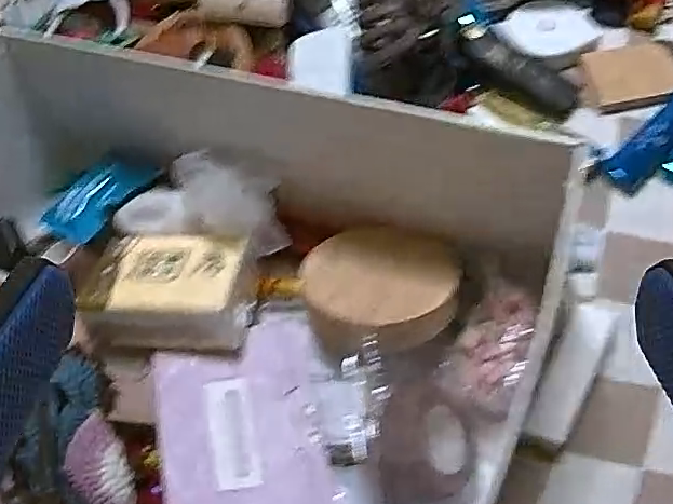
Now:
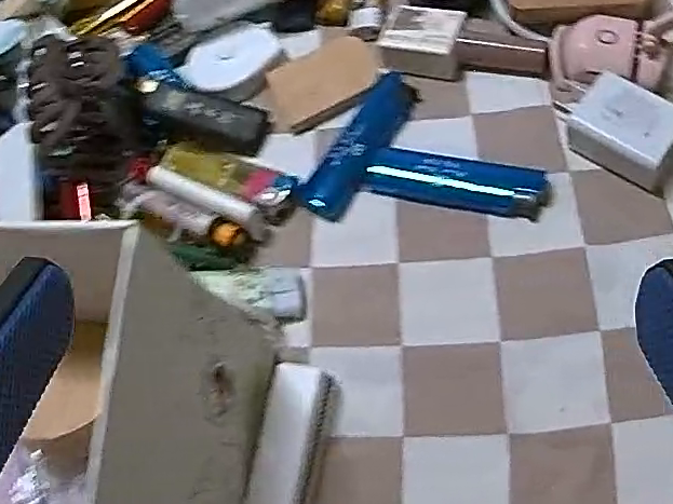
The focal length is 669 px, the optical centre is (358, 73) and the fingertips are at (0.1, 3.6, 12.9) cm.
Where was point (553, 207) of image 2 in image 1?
out of view
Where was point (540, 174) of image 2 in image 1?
out of view
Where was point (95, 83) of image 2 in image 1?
[440, 14]
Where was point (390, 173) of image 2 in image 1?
out of view
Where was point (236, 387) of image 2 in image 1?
[560, 312]
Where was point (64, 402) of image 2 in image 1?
[383, 294]
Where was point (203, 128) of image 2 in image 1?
[519, 84]
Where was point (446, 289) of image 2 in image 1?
out of view
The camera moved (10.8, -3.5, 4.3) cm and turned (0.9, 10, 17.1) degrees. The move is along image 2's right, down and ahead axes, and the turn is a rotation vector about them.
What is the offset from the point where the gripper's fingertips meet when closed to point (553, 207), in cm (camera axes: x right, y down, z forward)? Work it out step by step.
Same point in image 1: out of view, so can't triangulate
Depth ≈ 27.9 cm
Right of the camera ≈ 8.5 cm
Down from the camera ≈ 5.8 cm
From the fingertips = (right, down, depth) - fingertips = (8.5, 5.8, 27.9) - (0.1, 3.6, 12.9) = (8.4, 2.2, 15.0) cm
Would closing now pinch that exact spot? no
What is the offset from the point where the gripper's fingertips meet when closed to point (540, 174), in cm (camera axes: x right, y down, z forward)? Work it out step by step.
Same point in image 1: out of view, so can't triangulate
Depth ≈ 28.2 cm
Right of the camera ≈ 7.9 cm
Down from the camera ≈ 4.4 cm
From the fingertips = (right, down, depth) - fingertips = (7.9, 4.4, 28.2) - (0.1, 3.6, 12.9) = (7.8, 0.8, 15.3) cm
Would closing now pinch that exact spot? no
